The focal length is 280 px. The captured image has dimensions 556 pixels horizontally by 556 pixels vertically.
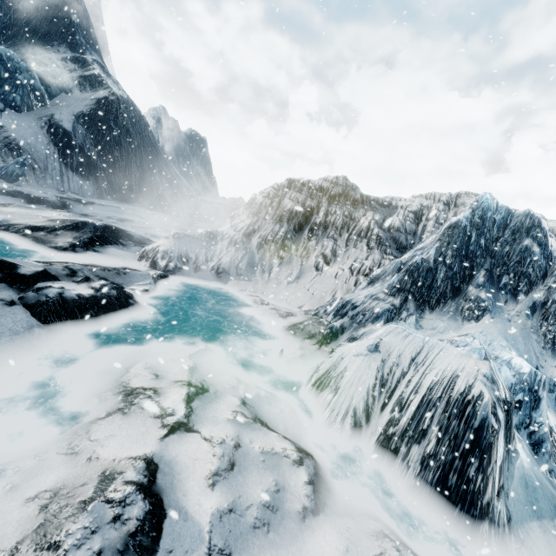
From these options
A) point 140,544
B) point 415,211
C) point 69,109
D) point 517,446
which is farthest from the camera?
point 69,109

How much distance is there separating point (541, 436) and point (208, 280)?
8740mm

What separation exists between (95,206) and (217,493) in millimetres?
21977

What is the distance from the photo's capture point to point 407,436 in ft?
12.6

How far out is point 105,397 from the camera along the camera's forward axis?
3594mm

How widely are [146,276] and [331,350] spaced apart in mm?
5763

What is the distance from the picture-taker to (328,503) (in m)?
2.97

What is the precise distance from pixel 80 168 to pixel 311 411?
92.3 ft

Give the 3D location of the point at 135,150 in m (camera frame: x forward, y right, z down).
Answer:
(27.59, -14.18, -12.63)

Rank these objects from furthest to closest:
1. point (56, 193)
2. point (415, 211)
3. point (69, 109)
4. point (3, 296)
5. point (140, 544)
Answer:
point (69, 109), point (56, 193), point (415, 211), point (3, 296), point (140, 544)

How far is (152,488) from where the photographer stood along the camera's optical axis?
242cm

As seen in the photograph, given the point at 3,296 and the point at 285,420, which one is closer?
the point at 285,420

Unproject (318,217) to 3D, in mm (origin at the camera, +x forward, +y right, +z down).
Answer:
(11984, 1741, -2603)

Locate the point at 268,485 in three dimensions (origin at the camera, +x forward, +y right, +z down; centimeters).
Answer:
(285, -9, 212)

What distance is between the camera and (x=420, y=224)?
41.0ft

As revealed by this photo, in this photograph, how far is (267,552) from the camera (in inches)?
92.7

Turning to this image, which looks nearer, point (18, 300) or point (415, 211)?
point (18, 300)

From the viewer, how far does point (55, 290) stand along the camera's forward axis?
5.18 metres

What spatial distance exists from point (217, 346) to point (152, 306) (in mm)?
2274

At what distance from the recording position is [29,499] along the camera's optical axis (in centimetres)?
230

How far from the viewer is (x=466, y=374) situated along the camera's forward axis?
13.2 feet

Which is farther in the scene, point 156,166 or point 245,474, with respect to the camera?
point 156,166

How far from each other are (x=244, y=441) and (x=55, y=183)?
25.8 meters
